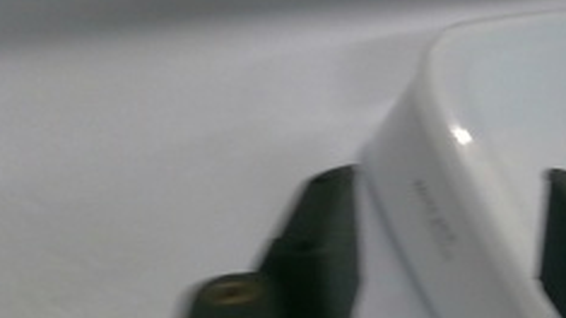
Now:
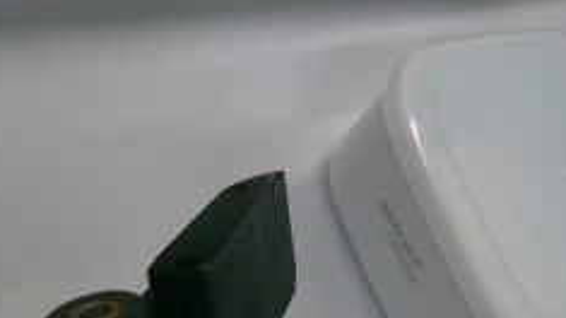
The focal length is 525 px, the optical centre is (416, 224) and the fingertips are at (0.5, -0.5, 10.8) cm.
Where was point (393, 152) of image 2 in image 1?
[426, 138]
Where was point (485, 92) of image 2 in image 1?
[518, 75]
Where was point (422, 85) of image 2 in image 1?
[453, 70]
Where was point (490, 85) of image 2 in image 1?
[523, 67]
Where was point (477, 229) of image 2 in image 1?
[510, 206]
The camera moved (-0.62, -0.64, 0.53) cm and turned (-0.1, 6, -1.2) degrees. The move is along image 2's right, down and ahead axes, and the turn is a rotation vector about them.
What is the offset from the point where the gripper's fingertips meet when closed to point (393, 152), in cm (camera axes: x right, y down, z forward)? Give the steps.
Match in image 1: (426, 138)
Lens distortion: small
Corrected for the turn = (426, 138) rotated by (0.1, -6, 1.2) degrees = (373, 136)
Disparity in x = 373 − 393 = -20 px
Pixels from centre = 373 − 416 = -43 px
Depth = (focal length × move right − pixels from centre × move ahead) / disparity = (525 × (-0.62) − (-43) × 0.53) / (-20) = (-325.5 − (-22.79)) / (-20) = -302.71 / (-20) = 15.1 cm
Right of the camera = (x − centre x) × depth / focal length = (393 − 416) × 15.1 / 525 = -0.7 cm
Down from the camera = (y − centre y) × depth / focal length = (152 − 224) × 15.1 / 525 = -2.1 cm
From the fingertips = (right, down, depth) − fingertips = (-0.7, -2.1, 15.1) − (0.5, -0.5, 10.8) = (-1.2, -1.6, 4.3) cm
Would the fingertips close on that exact spot? no
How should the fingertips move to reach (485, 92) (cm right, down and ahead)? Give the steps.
Match in image 1: (518, 75)
Lens distortion: small
Corrected for the turn = (518, 75) rotated by (0.1, -6, 1.2) degrees = (465, 78)
Disparity in x = 465 − 485 = -20 px
Pixels from centre = 465 − 416 = 49 px
Depth = (focal length × move right − pixels from centre × move ahead) / disparity = (525 × (-0.62) − 49 × 0.53) / (-20) = (-325.5 − 25.97) / (-20) = -351.47 / (-20) = 17.6 cm
Right of the camera = (x − centre x) × depth / focal length = (485 − 416) × 17.6 / 525 = 2.3 cm
Down from the camera = (y − centre y) × depth / focal length = (92 − 224) × 17.6 / 525 = -4.4 cm
From the fingertips = (right, down, depth) − fingertips = (2.3, -4.4, 17.6) − (0.5, -0.5, 10.8) = (1.8, -3.9, 6.8) cm
Would the fingertips close on that exact spot? no
